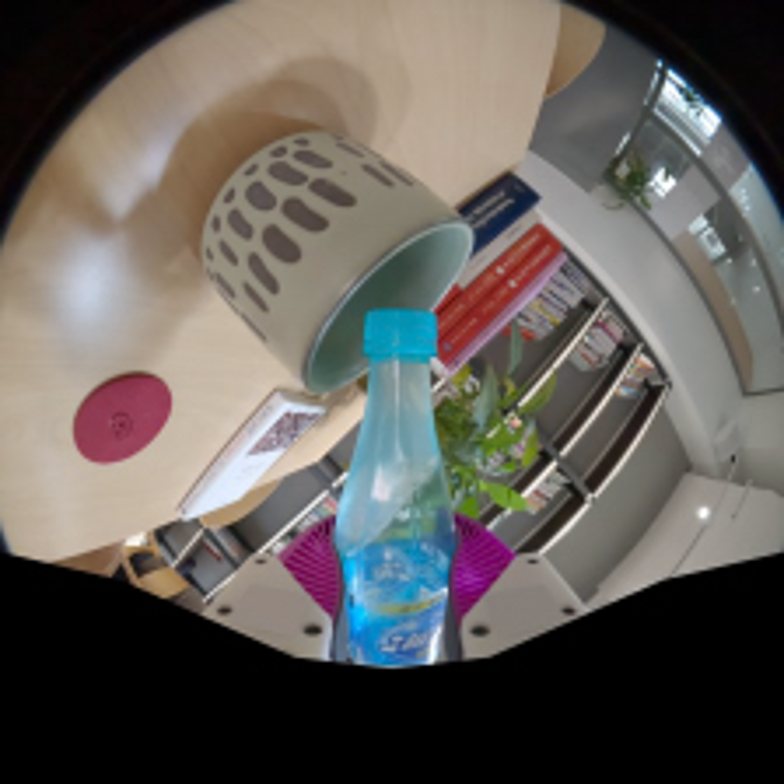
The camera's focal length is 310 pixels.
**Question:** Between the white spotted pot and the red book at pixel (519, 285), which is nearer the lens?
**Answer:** The white spotted pot.

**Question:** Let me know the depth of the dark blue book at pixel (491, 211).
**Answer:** 0.28 m.

